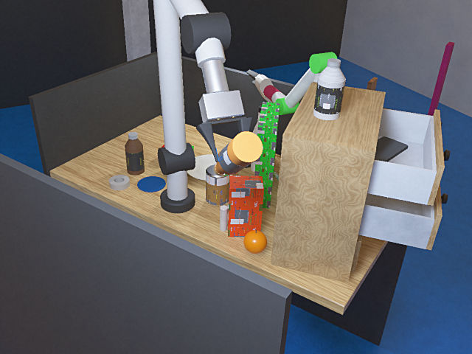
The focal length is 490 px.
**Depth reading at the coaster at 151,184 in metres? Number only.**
1.58

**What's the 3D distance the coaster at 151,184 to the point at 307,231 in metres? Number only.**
0.61

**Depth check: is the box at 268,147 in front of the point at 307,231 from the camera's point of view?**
nope

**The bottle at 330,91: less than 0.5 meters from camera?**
nope

